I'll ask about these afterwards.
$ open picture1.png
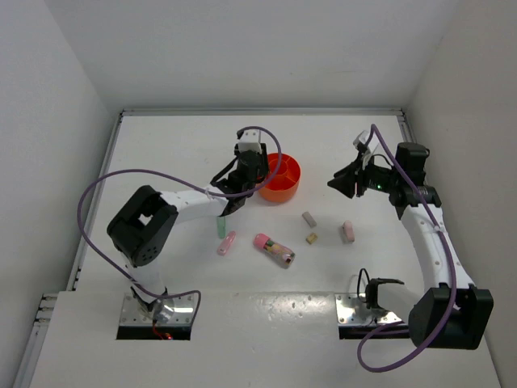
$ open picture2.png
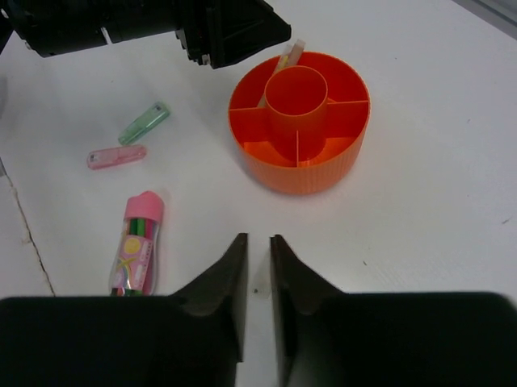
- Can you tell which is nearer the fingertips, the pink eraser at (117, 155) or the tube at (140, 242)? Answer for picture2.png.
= tube
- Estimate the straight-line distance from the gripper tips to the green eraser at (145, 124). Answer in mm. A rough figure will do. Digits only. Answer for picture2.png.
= 377
